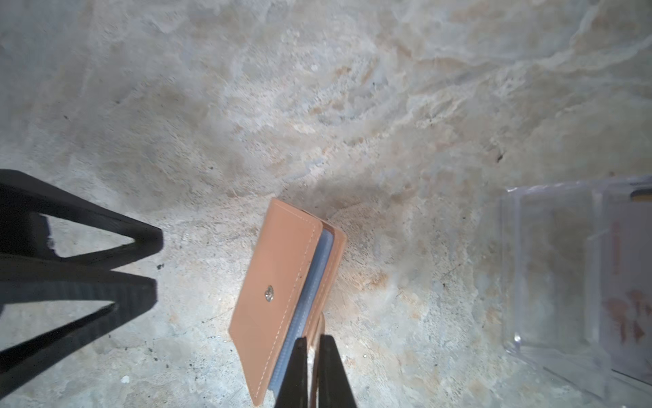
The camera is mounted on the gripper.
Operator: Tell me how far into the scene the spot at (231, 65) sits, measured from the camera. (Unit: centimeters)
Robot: 19.2 cm
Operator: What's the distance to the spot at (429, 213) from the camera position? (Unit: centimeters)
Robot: 16.7 cm
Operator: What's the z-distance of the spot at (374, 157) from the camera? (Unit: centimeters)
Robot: 17.3 cm
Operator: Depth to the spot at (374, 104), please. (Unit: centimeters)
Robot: 17.3 cm
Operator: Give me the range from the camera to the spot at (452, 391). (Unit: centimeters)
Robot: 16.4 cm
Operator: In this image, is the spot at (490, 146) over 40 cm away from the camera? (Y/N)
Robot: N
